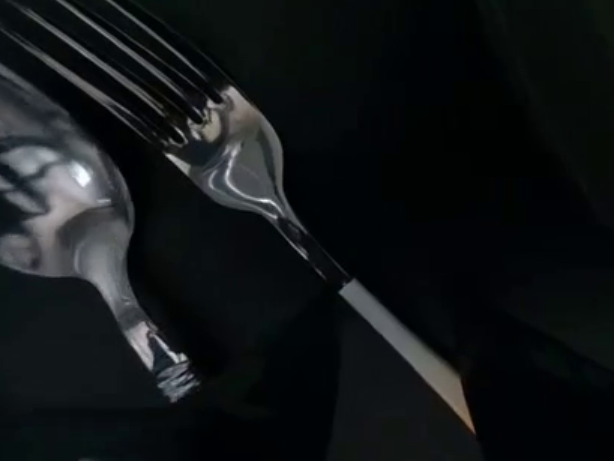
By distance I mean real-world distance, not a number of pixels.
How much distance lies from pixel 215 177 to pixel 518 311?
6.7 centimetres

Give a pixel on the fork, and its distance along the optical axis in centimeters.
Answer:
(215,134), 9.6 centimeters

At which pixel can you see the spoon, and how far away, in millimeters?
(5, 164), 104 millimeters

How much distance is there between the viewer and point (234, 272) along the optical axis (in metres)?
0.105

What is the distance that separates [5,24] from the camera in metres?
0.097

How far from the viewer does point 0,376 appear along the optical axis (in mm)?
130

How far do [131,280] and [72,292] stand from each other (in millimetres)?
17

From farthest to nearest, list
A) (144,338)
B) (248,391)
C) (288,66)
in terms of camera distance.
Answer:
1. (144,338)
2. (288,66)
3. (248,391)

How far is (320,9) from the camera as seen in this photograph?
0.280 ft

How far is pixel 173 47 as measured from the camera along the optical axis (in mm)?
92

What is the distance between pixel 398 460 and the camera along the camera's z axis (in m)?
0.114

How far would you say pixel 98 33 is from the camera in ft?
0.308

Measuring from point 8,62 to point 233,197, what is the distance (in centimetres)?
4.9

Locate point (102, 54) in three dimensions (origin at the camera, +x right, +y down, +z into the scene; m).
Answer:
(-0.038, -0.033, 0.095)

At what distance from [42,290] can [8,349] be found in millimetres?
21

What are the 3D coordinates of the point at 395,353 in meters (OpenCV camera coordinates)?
(0.019, 0.027, 0.104)

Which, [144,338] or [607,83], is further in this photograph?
[144,338]

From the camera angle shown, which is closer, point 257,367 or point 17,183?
point 257,367

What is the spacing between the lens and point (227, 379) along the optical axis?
0.068 metres
